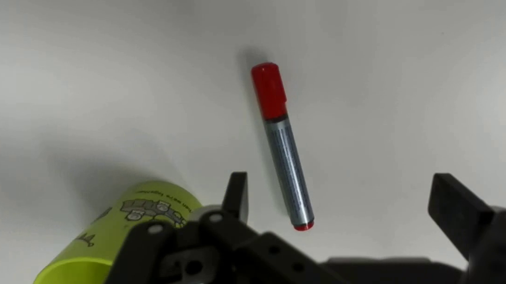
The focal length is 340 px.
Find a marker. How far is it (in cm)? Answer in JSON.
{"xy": [264, 72], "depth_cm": 22.2}
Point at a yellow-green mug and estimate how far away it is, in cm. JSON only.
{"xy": [68, 281], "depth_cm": 22.7}
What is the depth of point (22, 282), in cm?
32.3
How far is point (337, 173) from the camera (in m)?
0.26
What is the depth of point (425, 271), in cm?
9.3
